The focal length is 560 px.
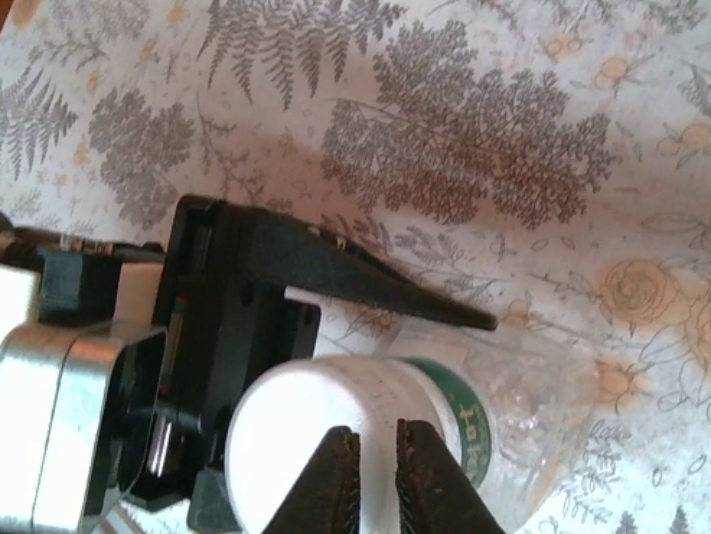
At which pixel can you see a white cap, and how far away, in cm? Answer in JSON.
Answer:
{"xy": [294, 440], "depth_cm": 10.5}

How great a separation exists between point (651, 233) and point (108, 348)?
0.680 feet

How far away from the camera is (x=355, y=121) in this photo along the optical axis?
31.1cm

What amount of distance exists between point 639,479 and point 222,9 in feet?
1.203

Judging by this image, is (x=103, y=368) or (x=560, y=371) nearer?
(x=103, y=368)

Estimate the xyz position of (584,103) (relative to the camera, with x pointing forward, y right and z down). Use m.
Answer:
(0.248, 0.103, -0.073)

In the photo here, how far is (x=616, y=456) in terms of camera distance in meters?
0.221

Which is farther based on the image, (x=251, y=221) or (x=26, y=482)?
(x=251, y=221)

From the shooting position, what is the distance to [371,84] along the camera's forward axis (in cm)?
30.9

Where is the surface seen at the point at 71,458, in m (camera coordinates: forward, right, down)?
(0.111, -0.056, 0.038)

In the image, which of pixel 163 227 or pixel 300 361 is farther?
pixel 163 227

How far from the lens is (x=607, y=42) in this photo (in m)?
0.247

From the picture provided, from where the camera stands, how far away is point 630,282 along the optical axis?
22.8 cm

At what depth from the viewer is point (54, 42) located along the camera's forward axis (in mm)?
485

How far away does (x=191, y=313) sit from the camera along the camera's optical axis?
6.82 inches

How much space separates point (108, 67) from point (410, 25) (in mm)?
262

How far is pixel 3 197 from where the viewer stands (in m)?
0.490

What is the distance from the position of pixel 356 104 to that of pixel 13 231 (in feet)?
0.604
